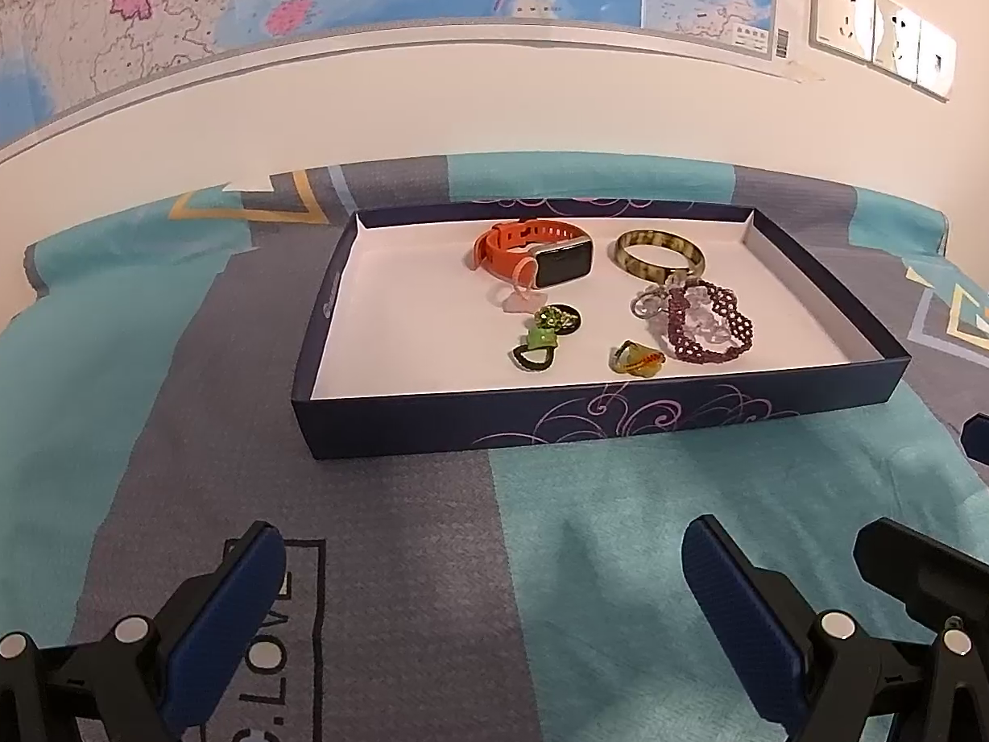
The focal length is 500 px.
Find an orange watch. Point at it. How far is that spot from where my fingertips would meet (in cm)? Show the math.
Where the fingertips would meet: pixel (480, 512), depth ≈ 13.1 cm
Orange watch: pixel (533, 251), depth ≈ 26.6 cm
Forward = object depth - fingertip depth = 26.6 - 13.1 = 13.5 cm
Right of the fingertips ≈ 2.9 cm
Down from the fingertips ≈ -10.7 cm
Distance = √(forward² + right² + down²) = √(13.5² + 2.9² + (-10.7)²) = 17.5 cm
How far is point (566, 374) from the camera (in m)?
0.226
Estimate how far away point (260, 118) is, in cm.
32.9
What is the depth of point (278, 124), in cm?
33.5
